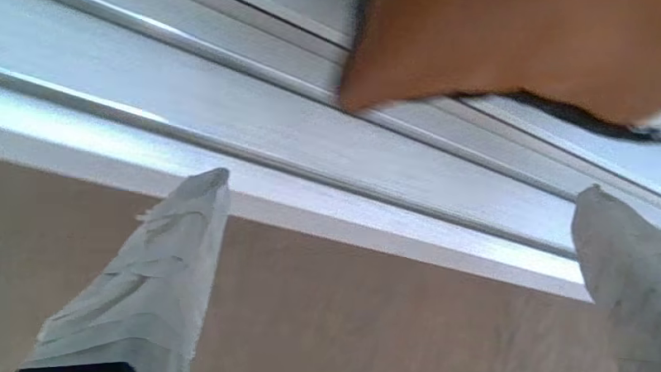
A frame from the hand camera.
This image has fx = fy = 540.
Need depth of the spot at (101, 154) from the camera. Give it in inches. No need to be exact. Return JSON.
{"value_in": 10}

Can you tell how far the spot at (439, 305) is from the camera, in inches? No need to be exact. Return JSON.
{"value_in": 18}

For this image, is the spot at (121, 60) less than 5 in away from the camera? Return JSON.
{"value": false}

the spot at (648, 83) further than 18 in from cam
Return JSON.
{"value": false}

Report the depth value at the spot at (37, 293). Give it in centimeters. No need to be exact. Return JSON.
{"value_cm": 32}

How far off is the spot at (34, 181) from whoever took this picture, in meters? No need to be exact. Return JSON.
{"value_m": 0.31}

